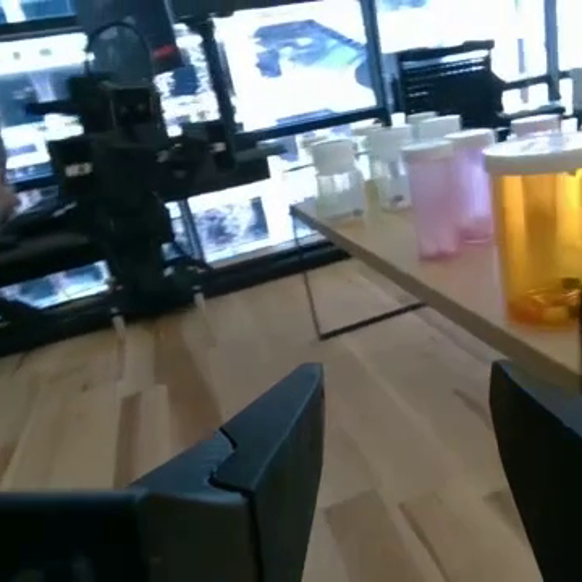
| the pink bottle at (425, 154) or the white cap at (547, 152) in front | the white cap |
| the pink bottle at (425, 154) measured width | 0.023 meters |
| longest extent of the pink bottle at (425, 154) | 0.064 meters |
